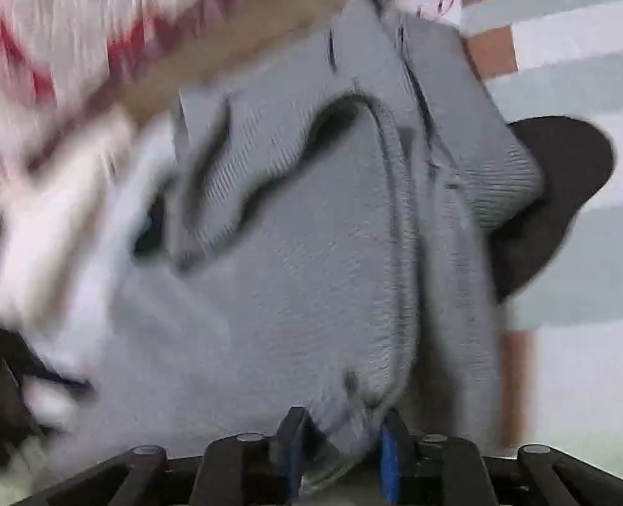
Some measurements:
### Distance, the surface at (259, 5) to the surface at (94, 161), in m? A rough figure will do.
~0.38 meters

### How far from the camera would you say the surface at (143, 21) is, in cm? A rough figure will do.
59 centimeters, roughly.

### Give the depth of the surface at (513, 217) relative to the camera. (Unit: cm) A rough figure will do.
About 24 centimeters.

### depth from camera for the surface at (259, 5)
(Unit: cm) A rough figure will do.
Around 55 centimeters.

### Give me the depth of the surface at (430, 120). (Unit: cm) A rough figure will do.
The depth is 28 centimeters.

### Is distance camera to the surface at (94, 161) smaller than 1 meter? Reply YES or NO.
YES.

